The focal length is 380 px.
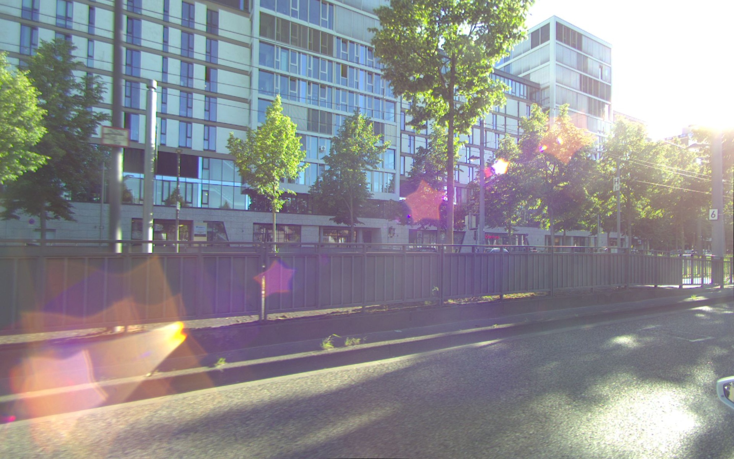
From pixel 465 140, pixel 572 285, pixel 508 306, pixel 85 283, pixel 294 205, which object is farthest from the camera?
pixel 294 205

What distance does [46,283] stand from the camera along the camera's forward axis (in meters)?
3.65

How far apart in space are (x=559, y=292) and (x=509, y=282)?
5.17ft

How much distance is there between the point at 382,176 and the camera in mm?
46585

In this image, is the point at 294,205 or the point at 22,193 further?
the point at 294,205

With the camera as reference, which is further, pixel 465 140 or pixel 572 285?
pixel 572 285

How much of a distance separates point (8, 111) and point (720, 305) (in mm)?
20763

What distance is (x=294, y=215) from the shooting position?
43.0 m

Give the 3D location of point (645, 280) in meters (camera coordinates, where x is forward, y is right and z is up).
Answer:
(9.53, 6.97, -1.18)

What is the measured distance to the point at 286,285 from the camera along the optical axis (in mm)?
4868

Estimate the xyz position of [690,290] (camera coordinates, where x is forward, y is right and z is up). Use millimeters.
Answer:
(10504, 8966, -1572)

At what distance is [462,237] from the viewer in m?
56.1

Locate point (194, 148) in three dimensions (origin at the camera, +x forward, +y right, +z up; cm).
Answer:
(3782, -1766, 807)

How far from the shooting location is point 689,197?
36.4 meters

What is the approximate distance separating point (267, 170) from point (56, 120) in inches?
540

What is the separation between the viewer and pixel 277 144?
15.6 m

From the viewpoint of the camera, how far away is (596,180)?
26090 mm

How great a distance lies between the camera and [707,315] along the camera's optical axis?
7.90m

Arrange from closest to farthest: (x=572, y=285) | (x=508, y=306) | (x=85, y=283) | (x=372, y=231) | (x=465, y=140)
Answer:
(x=85, y=283)
(x=508, y=306)
(x=465, y=140)
(x=572, y=285)
(x=372, y=231)

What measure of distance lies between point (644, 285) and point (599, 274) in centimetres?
250

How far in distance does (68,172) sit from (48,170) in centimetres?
120

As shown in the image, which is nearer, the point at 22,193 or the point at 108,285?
the point at 108,285

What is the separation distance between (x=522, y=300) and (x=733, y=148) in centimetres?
1706
